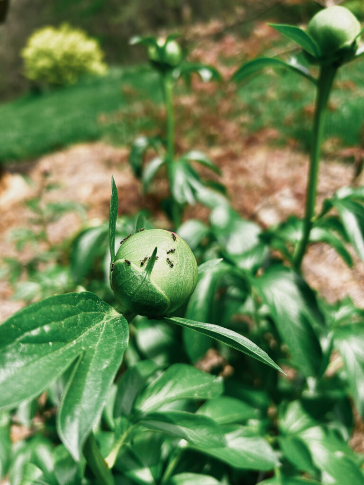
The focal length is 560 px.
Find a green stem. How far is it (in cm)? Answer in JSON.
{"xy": [315, 157], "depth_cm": 31.8}
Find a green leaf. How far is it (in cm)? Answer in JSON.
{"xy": [227, 339], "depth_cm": 20.4}
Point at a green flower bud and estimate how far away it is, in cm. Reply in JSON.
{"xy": [160, 277], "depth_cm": 21.9}
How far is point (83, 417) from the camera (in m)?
0.194
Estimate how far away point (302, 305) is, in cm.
31.4
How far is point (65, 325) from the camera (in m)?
0.204
